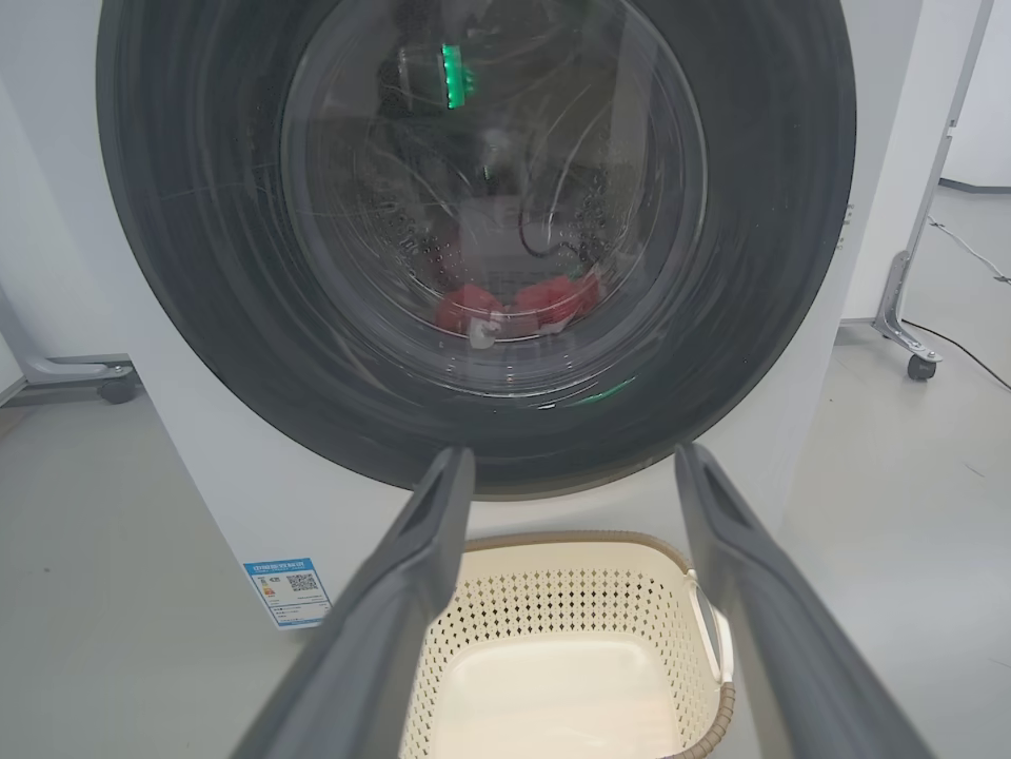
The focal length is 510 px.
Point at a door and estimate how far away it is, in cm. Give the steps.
Location: (206, 265)
Endpoints: (132, 248), (833, 248)
Span in the image = 833 − 132 = 701 px
True span ≈ 45.1 cm
Distance from the camera = focal length × true span ÷ span in the image = 510 × 45.1 ÷ 701 = 32.8 cm
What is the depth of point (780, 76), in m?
0.309
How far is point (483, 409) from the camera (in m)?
0.412
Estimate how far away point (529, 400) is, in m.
0.414
